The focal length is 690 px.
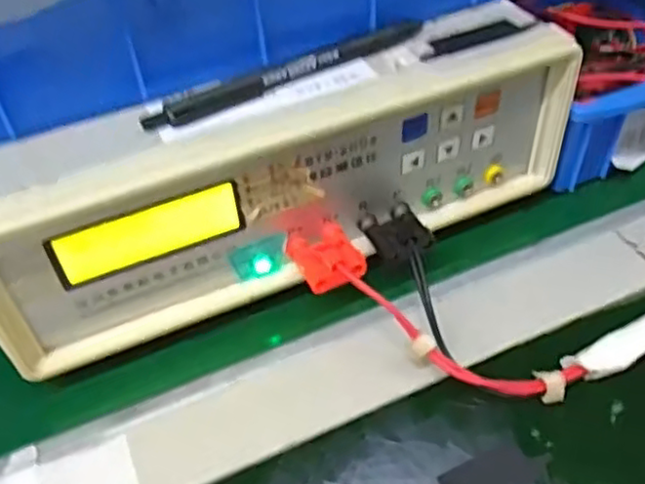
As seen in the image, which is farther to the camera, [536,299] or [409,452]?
[536,299]

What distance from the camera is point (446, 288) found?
0.345 m

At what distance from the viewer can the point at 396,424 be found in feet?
0.972

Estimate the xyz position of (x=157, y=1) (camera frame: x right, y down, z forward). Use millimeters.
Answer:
(-65, -95, 272)

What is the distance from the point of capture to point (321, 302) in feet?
1.146

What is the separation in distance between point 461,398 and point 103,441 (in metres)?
0.158

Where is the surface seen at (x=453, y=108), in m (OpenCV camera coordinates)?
(0.060, -0.062, 0.317)

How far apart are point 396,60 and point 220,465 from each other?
19.4cm

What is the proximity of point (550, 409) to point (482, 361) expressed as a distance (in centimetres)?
3.5

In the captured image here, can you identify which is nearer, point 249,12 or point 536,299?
point 249,12

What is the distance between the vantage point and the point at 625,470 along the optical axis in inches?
10.92

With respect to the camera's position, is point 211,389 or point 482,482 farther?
point 211,389

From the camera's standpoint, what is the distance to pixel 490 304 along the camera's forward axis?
0.338 metres

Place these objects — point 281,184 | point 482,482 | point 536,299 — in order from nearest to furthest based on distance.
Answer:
1. point 482,482
2. point 281,184
3. point 536,299

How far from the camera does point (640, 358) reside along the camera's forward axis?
303mm

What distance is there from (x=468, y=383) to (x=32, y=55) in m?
0.227

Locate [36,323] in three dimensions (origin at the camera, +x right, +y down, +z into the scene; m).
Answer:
(-0.123, 0.035, 0.295)

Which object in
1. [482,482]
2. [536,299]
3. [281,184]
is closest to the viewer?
[482,482]

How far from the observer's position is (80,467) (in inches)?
11.46

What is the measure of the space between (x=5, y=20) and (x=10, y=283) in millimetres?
101

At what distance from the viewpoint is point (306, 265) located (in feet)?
1.056

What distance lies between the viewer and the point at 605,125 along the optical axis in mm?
361

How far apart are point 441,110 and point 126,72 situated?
14.0 centimetres
